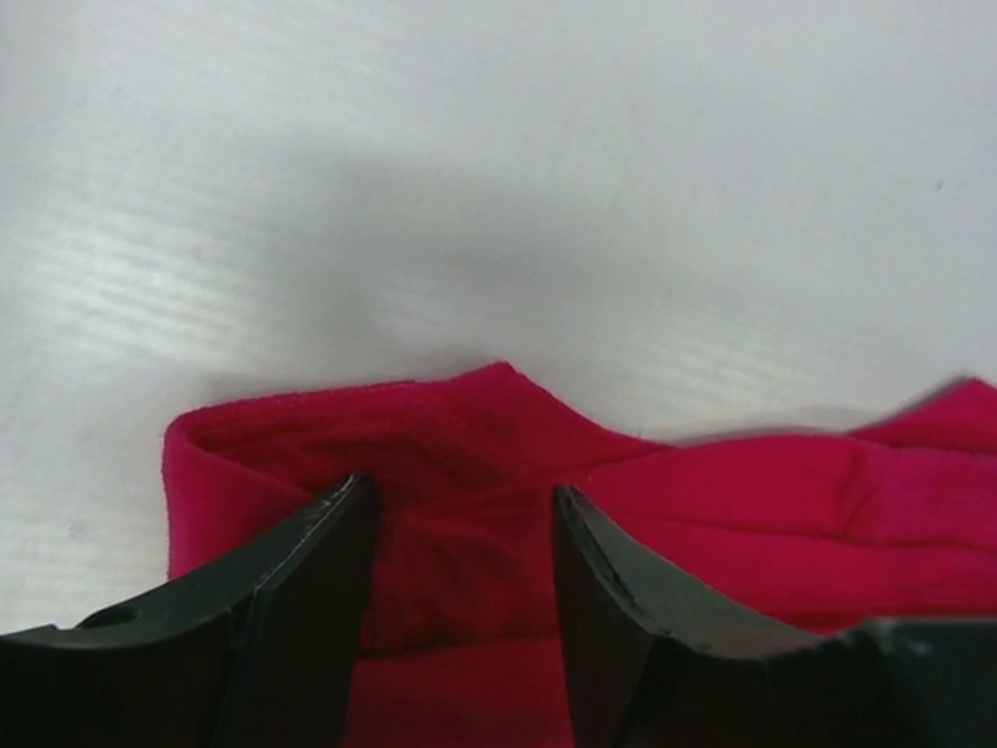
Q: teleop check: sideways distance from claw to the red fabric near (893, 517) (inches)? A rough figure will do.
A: Roughly 5 inches to the right.
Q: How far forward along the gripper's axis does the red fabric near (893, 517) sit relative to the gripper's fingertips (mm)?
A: Around 14 millimeters forward.
